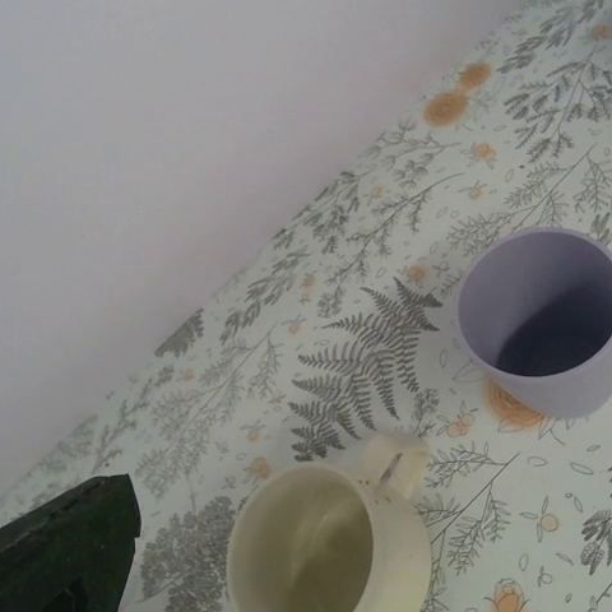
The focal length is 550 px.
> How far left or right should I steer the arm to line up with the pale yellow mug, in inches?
Left: 1.5 inches
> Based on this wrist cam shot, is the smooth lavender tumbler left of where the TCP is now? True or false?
False
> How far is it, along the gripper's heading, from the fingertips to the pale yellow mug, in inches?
About 7.1 inches
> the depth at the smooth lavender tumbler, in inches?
About 11.8 inches
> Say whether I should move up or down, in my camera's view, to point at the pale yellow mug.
Down
